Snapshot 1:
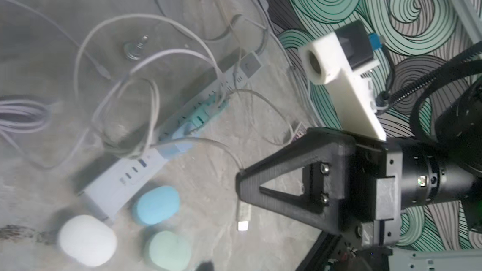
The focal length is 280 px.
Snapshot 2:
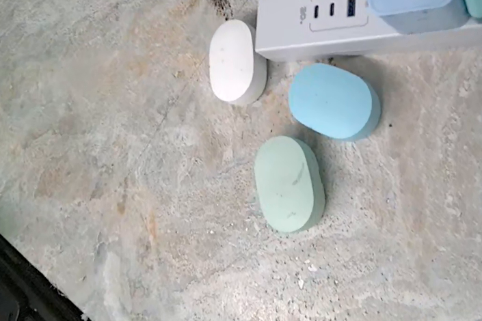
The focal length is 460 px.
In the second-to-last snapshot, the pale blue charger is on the left.
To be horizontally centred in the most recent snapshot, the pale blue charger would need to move left.
